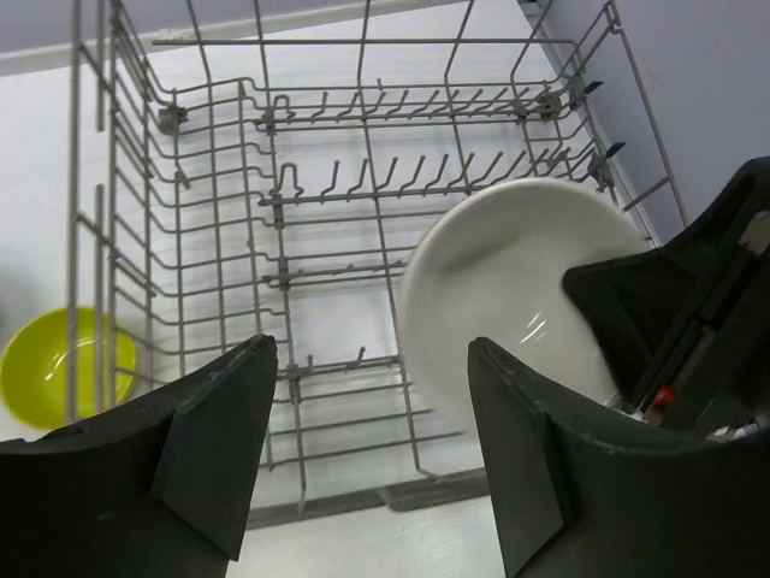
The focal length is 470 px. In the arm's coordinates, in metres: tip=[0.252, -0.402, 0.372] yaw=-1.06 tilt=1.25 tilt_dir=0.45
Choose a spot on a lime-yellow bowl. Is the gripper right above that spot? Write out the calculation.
Lime-yellow bowl: at (33, 366)
Spot straight below the gripper: (324, 430)
Error right in the image ≈ -0.276 m
Error up in the image ≈ 0.055 m
Image right, in the arm's axes = (cos(yaw), sin(yaw)) = (cos(-1.06), sin(-1.06)) = (0.489, -0.872)
Image up, in the arm's axes = (-sin(yaw), cos(yaw)) = (0.872, 0.489)
Move = error right × image right + error up × image up = -0.276 × (0.489, -0.872) + 0.055 × (0.872, 0.489) = (-0.087, 0.268) m
Target = tip + move = (0.252, -0.402) + (-0.087, 0.268) = (0.165, -0.134) m
Length of the move = √((-0.087)² + 0.268²) = 0.282 m
Lined up (within 0.02 m)? 0.282 ≥ 0.02, so no
